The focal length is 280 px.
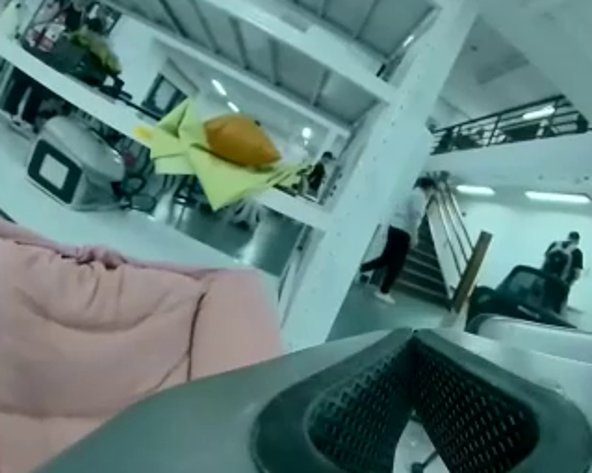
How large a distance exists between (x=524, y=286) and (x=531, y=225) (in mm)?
3504

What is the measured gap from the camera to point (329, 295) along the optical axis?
4.175 ft

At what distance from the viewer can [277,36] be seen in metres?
0.66

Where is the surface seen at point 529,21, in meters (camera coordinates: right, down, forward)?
(1.351, -1.366, 0.999)

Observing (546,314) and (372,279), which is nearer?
(546,314)

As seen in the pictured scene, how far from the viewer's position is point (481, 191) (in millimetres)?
4451

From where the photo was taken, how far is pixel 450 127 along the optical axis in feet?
14.86

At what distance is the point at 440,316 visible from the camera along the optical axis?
3.26 m

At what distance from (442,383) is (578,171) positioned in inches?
164.80

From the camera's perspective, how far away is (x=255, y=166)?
0.75m

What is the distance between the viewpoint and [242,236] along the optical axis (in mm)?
3235

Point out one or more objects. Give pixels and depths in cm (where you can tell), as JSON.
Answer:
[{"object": "yellow cloth", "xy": [223, 178], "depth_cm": 71.0}, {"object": "armchair", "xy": [28, 332]}]

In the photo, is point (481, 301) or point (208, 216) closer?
point (481, 301)

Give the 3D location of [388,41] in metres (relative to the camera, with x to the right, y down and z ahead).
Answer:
(0.363, -0.889, 1.039)

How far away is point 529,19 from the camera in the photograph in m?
0.99

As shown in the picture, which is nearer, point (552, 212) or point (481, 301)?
point (481, 301)

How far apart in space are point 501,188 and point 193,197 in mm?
4860

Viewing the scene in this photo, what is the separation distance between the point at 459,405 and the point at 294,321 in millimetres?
1261
